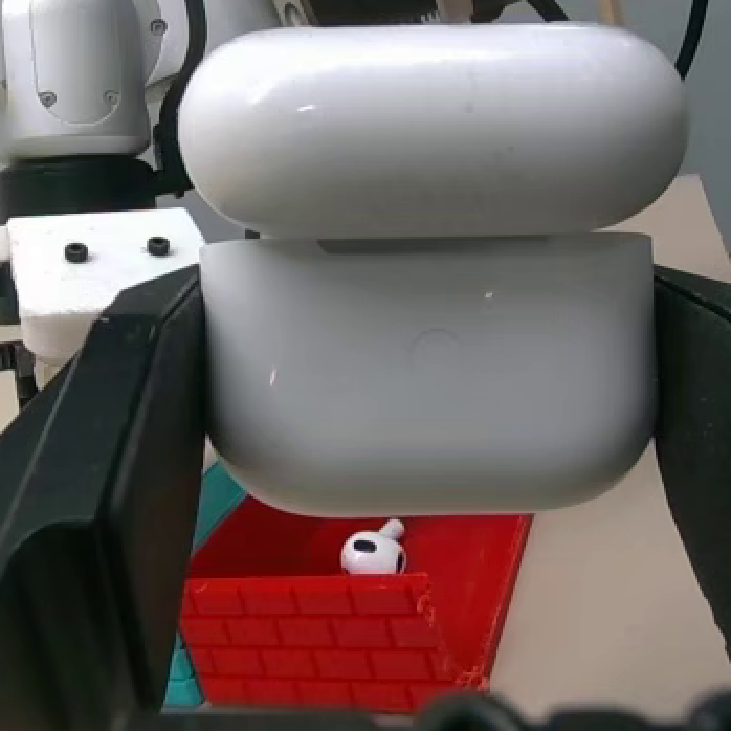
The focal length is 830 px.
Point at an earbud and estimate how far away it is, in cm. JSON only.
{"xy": [371, 551], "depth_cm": 24.9}
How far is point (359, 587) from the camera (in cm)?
19.2
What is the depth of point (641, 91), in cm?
7.7
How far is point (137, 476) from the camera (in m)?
0.067
